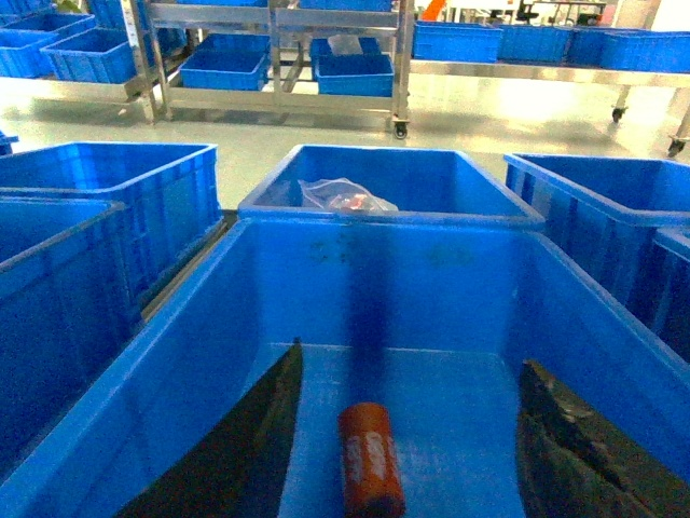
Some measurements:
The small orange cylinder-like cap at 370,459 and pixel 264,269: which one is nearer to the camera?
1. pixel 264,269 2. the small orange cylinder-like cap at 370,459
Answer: 2.
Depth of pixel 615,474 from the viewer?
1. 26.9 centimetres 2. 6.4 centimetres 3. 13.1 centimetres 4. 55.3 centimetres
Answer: 2.
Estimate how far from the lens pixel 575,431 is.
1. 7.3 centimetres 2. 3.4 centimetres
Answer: 1.
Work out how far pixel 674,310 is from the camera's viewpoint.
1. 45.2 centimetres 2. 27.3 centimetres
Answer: 1.
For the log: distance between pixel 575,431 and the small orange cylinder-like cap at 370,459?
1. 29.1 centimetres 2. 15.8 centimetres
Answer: 1.
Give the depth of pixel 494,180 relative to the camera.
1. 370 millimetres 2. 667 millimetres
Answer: 2.
